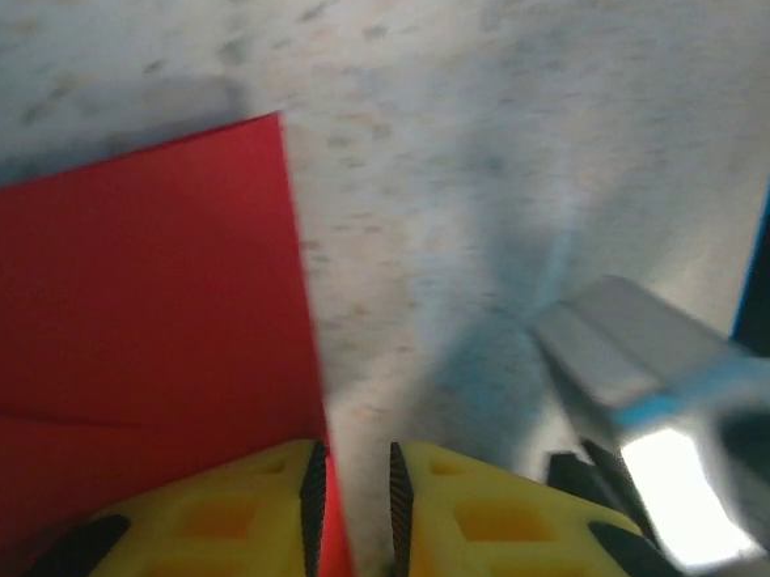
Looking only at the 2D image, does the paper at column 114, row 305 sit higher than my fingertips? yes
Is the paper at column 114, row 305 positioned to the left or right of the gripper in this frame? left
